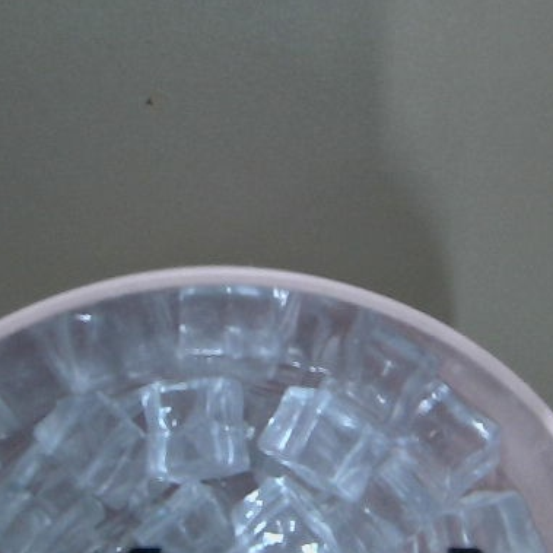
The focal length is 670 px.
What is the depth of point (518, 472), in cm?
17.4
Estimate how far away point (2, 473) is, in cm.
16.3
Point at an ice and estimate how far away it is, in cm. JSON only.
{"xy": [196, 429], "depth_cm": 16.8}
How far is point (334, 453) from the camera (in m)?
0.17
